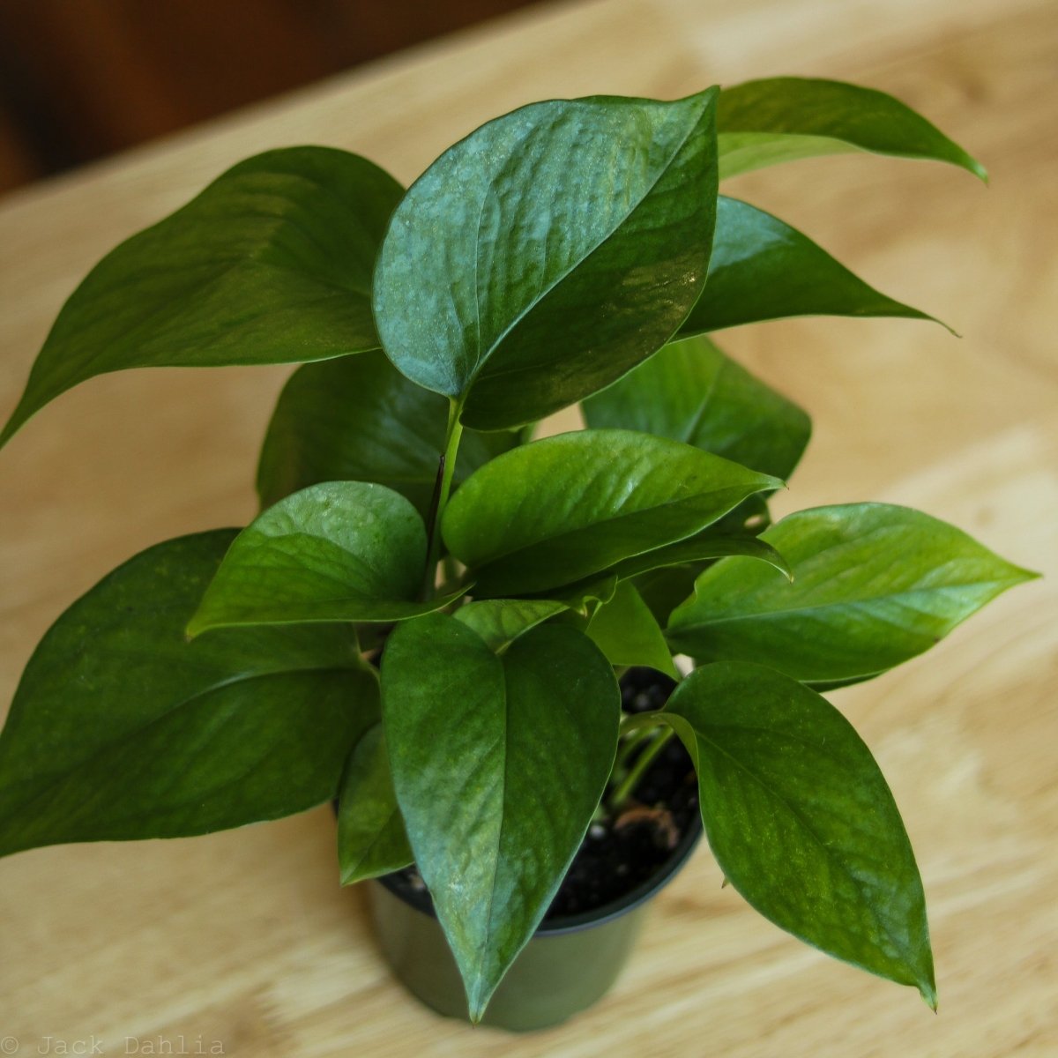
[request] between the pot rim and the point at (x=519, y=194) which is further from camera
[reply] pot rim
[request] What's the depth to the plastic pot at (x=540, y=964)? I need it in cm. Leave out the unit.
[reply] 62.5
[request] Guess how far the green leaf at (x=496, y=776) is from the lens. I need it in cm. Leave out the unit.
[reply] 49.9
[request] What's the camera's distance to the point at (x=130, y=610)? I need it in cm. Leave out the unit.
[reply] 54.8
[request] Judging from the image, how far is the point at (x=150, y=261) from the pot rim at (x=582, y=916)? I need it in cm. Leave out the unit.
[reply] 22.5
